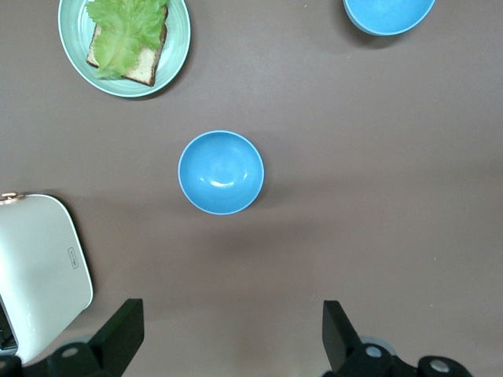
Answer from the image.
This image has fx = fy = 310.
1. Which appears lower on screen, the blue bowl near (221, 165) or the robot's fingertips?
the robot's fingertips
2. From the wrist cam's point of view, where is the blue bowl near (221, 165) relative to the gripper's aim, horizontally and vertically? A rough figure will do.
5 cm left, 8 cm up
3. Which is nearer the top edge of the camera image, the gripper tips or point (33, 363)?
the gripper tips
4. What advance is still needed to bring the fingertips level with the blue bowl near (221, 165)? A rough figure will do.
approximately 36 cm
